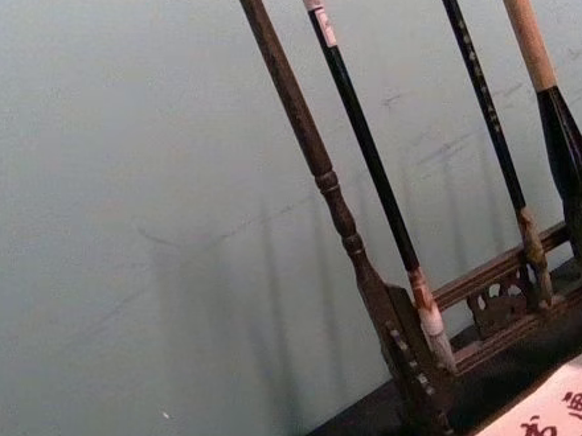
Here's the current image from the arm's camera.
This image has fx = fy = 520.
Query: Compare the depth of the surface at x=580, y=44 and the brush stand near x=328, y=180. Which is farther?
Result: The surface at x=580, y=44
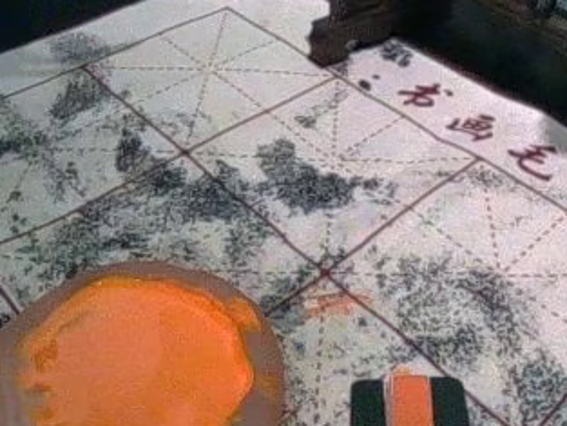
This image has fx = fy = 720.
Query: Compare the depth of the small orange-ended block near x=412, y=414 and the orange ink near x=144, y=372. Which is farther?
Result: The orange ink
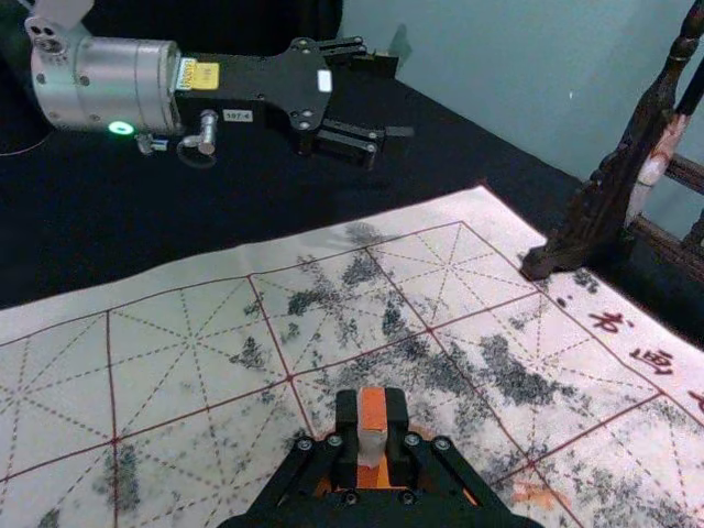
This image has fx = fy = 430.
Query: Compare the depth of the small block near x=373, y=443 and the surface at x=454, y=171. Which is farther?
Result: The surface at x=454, y=171
